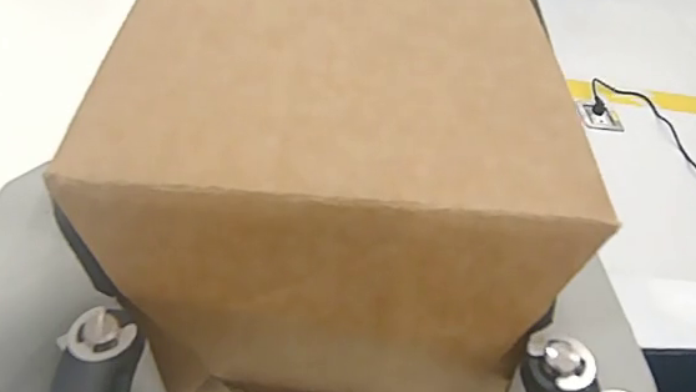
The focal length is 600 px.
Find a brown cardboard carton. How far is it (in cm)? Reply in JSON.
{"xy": [331, 166], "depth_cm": 8.2}
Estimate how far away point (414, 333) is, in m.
0.100
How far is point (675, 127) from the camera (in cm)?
175.8
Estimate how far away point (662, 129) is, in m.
1.744
